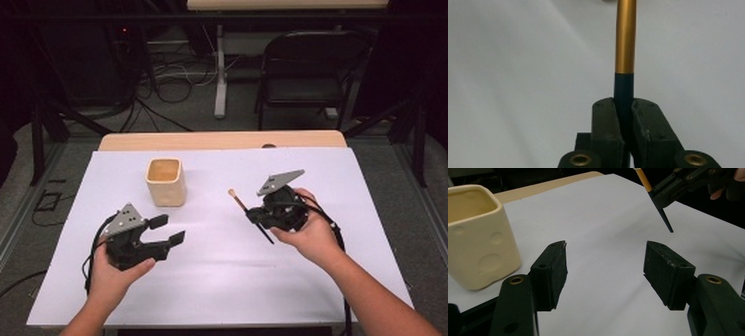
> Distance from camera: which is greater, the surface at [460, 102] or the surface at [524, 20]?
The surface at [524, 20]
> Say how far the surface at [685, 116] is from the surface at [678, 88]. (Unit: inches) Roughly is fine.
Roughly 1 inch
> For this image, determine the depth of the surface at [678, 88]. (Unit: inches) Roughly is fine.
Roughly 10 inches
> Is the surface at [727, 124] more than 5 inches from where the picture was taken? (yes/no)
Yes
> From the camera, how far is the surface at [706, 25], in inches? Roughly is fine.
Roughly 11 inches
